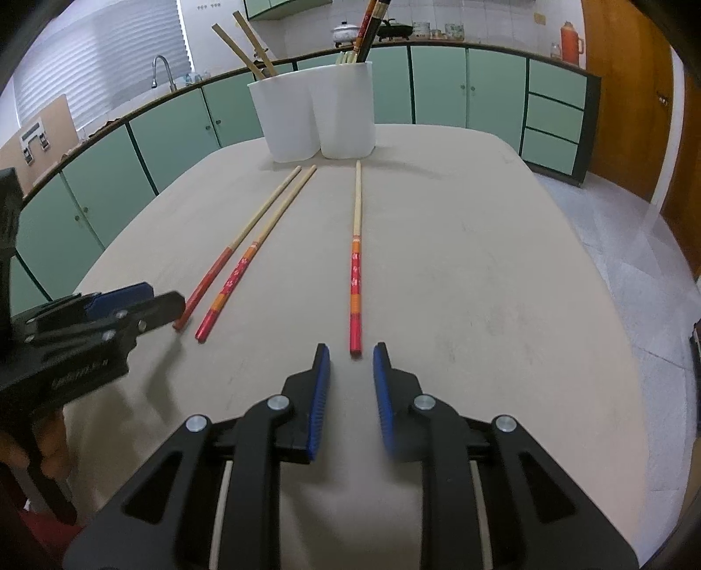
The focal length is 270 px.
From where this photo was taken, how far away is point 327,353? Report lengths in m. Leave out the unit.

0.120

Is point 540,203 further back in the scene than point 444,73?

no

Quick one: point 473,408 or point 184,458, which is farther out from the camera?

point 473,408

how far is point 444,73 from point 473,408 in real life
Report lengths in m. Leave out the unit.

1.773

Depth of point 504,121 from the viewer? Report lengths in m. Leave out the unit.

1.193

